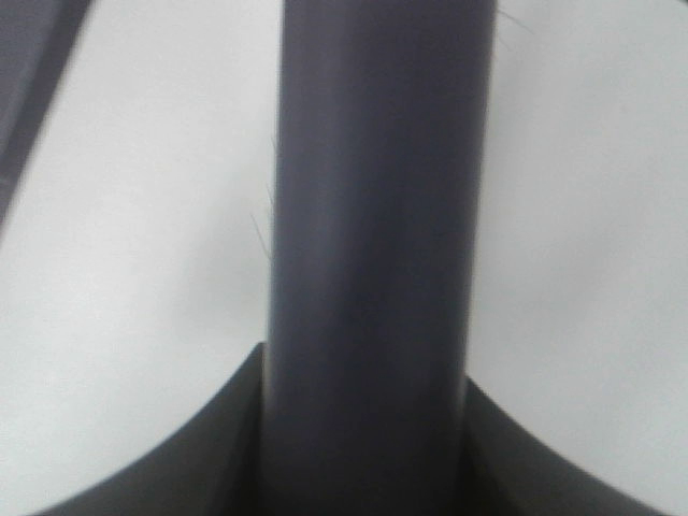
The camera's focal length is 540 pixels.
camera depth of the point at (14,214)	19.9 cm.
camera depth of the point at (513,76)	22.1 cm.
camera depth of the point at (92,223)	20.2 cm.
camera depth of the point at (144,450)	22.1 cm.
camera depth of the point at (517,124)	22.4 cm.
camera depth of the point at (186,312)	21.3 cm.
